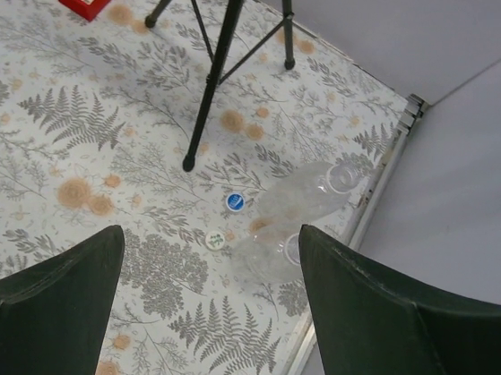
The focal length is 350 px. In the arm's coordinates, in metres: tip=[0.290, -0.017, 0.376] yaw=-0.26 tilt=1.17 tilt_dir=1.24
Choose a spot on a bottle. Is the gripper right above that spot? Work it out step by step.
Bottle: pixel (318, 188)
Going straight down, the gripper lands at: (169, 276)
Offset right in the picture ≈ 0.142 m
Offset up in the picture ≈ 0.081 m
Picture right, in the arm's axes = (cos(yaw), sin(yaw)) = (cos(-0.26), sin(-0.26)) = (0.966, -0.257)
Picture up, in the arm's axes = (-sin(yaw), cos(yaw)) = (0.257, 0.966)
Move = offset right · picture right + offset up · picture up = 0.142 · (0.966, -0.257) + 0.081 · (0.257, 0.966) = (0.158, 0.042) m
Target = tip + move = (0.290, -0.017) + (0.158, 0.042) = (0.448, 0.025) m
Distance to move = √(0.158² + 0.042²) = 0.163 m
Lined up (within 0.02 m)? 0.163 ≥ 0.02, so no
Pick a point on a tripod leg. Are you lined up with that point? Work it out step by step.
Tripod leg: pixel (215, 74)
Going straight down, the gripper lands at: (169, 276)
Offset right in the picture ≈ 0.035 m
Offset up in the picture ≈ 0.217 m
Picture right, in the arm's axes = (cos(yaw), sin(yaw)) = (cos(-0.26), sin(-0.26)) = (0.966, -0.257)
Picture up, in the arm's axes = (-sin(yaw), cos(yaw)) = (0.257, 0.966)
Move = offset right · picture right + offset up · picture up = 0.035 · (0.966, -0.257) + 0.217 · (0.257, 0.966) = (0.090, 0.201) m
Target = tip + move = (0.290, -0.017) + (0.090, 0.201) = (0.380, 0.184) m
Distance to move = √(0.090² + 0.201²) = 0.220 m
Lined up (within 0.02 m)? 0.220 ≥ 0.02, so no
